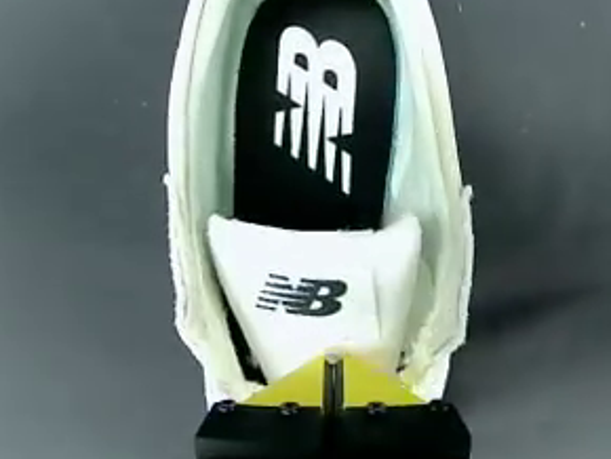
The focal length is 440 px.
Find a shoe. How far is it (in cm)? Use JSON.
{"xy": [319, 203], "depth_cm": 16.1}
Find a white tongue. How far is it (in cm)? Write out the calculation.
Pixel: (310, 293)
Opposite edges: (228, 298), (411, 298)
Size in the image = 411 - 228 = 183 px
Real size ≈ 4.8 cm
Depth = focal length × real size / size in the image = 440 × 4.8 / 183 = 11.5 cm
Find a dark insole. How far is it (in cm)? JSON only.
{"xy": [314, 108], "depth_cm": 15.6}
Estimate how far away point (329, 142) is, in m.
0.157
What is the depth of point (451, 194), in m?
0.111
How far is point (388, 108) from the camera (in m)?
0.152
